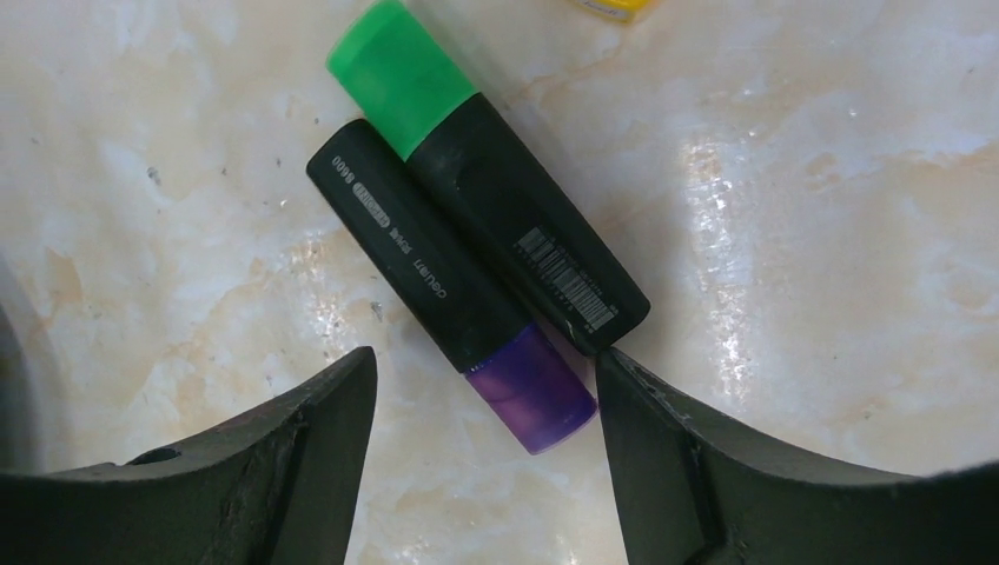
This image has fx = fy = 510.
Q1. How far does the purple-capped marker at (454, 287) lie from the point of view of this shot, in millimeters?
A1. 137 millimeters.

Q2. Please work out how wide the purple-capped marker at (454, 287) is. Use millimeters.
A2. 22 millimeters.

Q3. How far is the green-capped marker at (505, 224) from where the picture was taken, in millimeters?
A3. 130 millimeters.

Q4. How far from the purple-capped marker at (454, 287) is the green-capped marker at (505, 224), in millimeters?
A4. 22 millimeters.

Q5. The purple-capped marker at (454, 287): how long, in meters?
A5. 0.105 meters.

